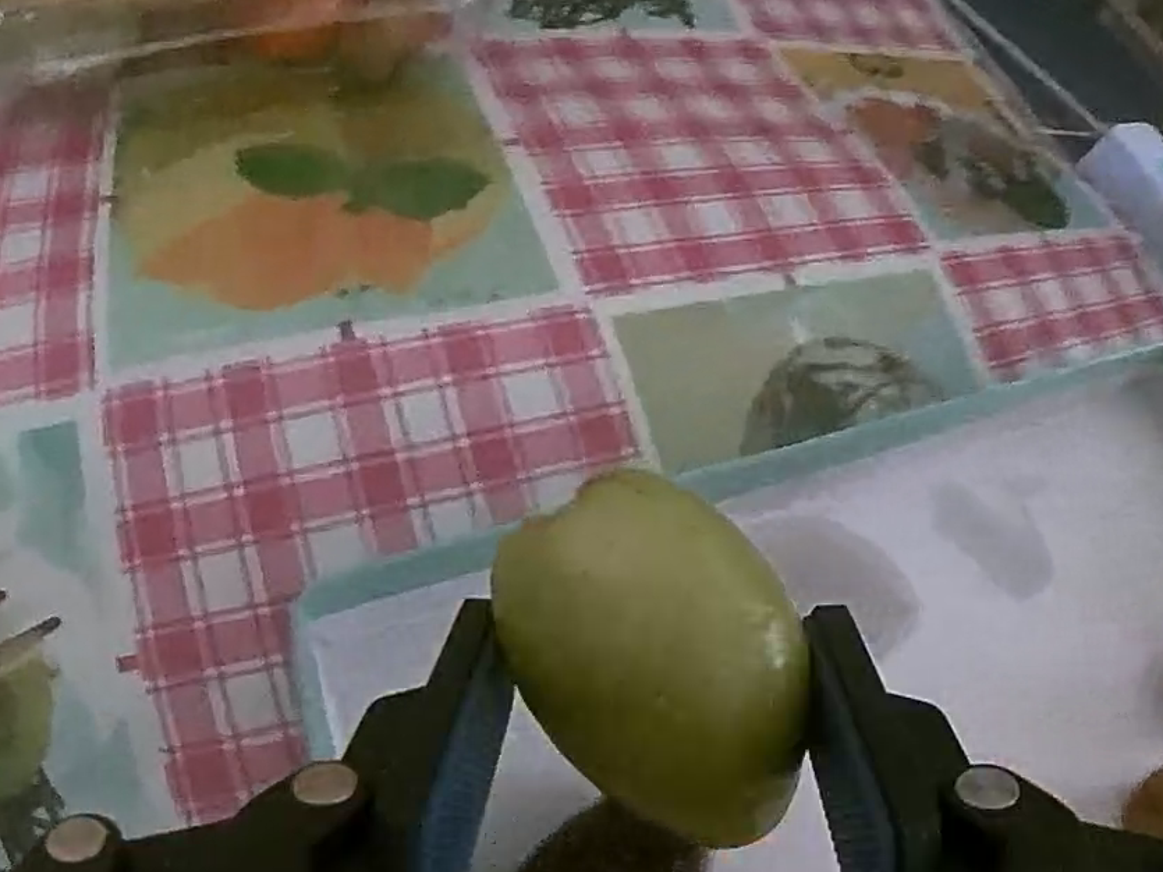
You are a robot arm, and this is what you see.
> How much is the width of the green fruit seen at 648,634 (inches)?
Roughly 1.4 inches.
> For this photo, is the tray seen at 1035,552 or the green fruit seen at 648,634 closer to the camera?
I'd say the green fruit.
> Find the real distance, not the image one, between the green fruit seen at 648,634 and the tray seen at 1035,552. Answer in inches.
6.8 inches or so.
